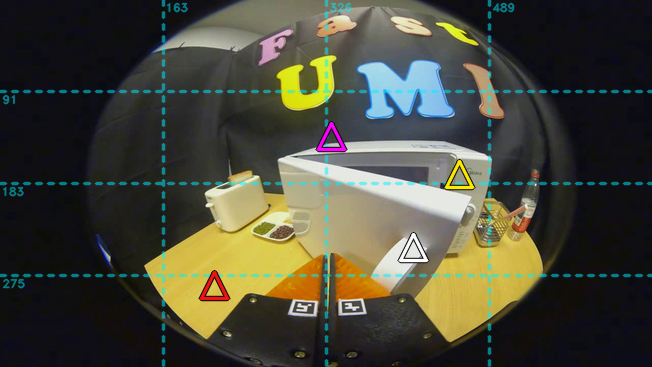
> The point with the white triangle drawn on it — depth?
101 mm
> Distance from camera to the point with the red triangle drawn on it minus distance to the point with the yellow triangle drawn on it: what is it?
42 mm
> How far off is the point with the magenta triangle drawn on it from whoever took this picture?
672 mm
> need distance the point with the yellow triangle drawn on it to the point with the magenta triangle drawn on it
563 mm
